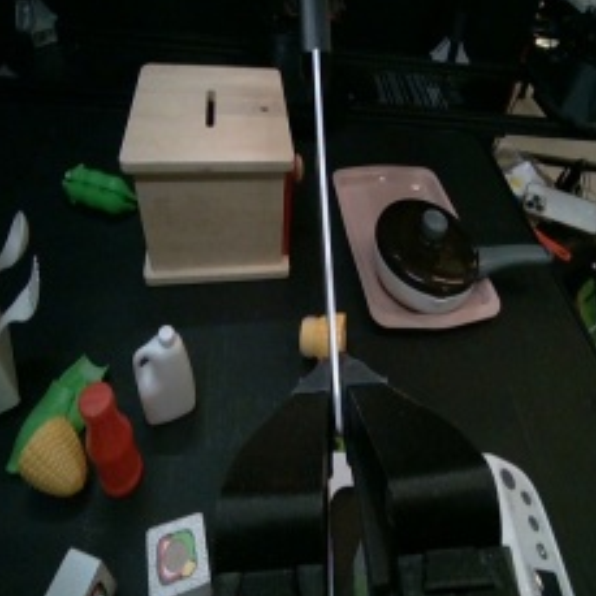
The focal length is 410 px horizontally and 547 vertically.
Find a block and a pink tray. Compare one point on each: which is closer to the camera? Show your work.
Block: pixel (178, 566), depth ~ 21.4 cm
Pink tray: pixel (363, 191), depth ~ 42.9 cm
Compare the depths: 21.4 < 42.9
Closer to the camera: block
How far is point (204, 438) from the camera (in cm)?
26.7
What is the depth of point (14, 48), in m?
0.510
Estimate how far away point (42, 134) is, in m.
0.432
